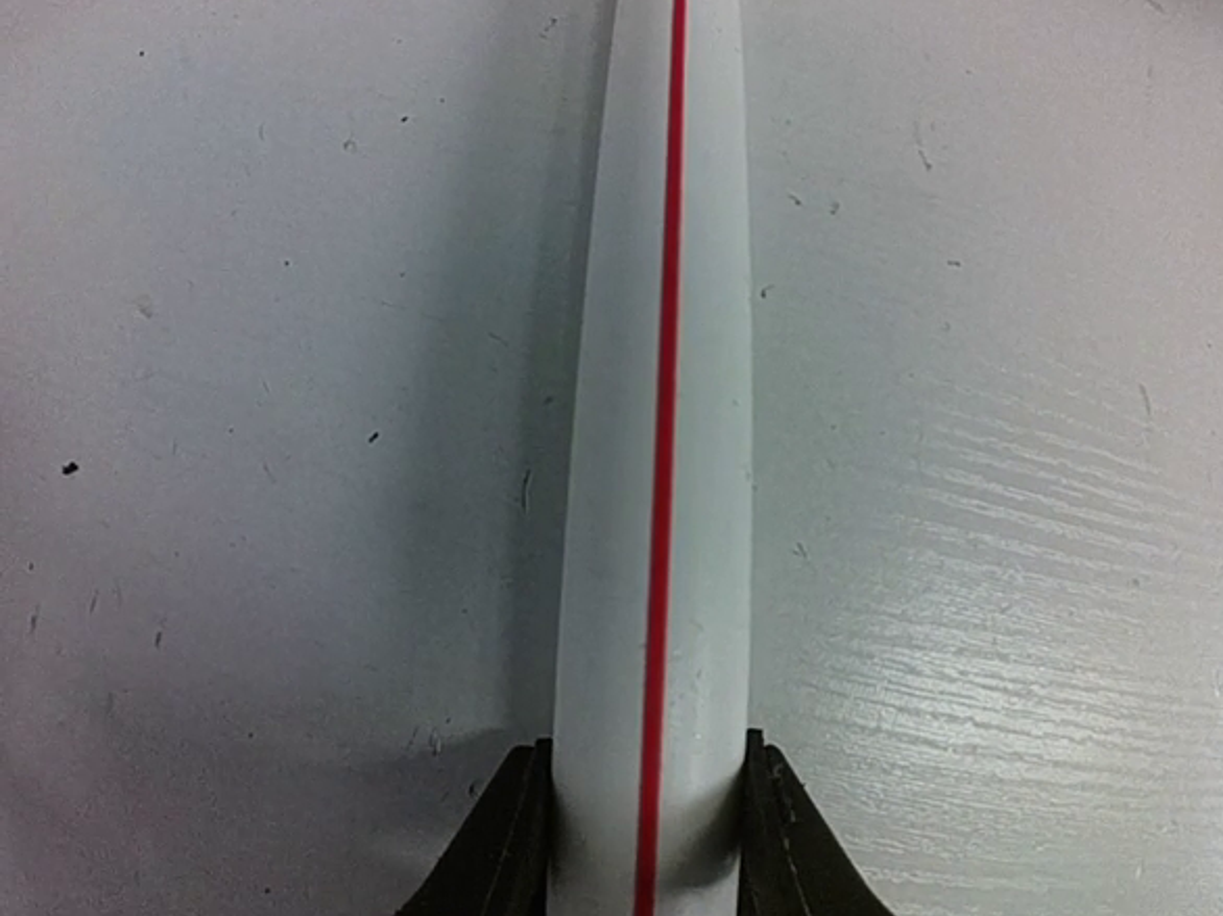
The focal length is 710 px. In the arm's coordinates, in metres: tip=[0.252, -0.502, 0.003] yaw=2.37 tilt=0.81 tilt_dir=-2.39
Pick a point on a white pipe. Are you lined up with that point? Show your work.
White pipe: at (606, 585)
Going straight down, the gripper lands at: (651, 766)
Gap right in the picture: about -0.006 m
Gap up in the picture: about 0.028 m
Picture right, in the arm's axes = (cos(yaw), sin(yaw)) = (cos(2.37), sin(2.37)) = (-0.717, 0.697)
Picture up, in the arm's axes = (-sin(yaw), cos(yaw)) = (-0.697, -0.717)
Move = gap right * picture right + gap up * picture up = -0.006 * (-0.717, 0.697) + 0.028 * (-0.697, -0.717) = (-0.015, -0.024) m
Goal = tip + move = (0.252, -0.502) + (-0.015, -0.024) = (0.237, -0.526) m
Distance to move = sqrt((-0.015)^2 + (-0.024)^2) = 0.028 m
Lined up (within 0.02 m)? 0.028 >= 0.02, so no
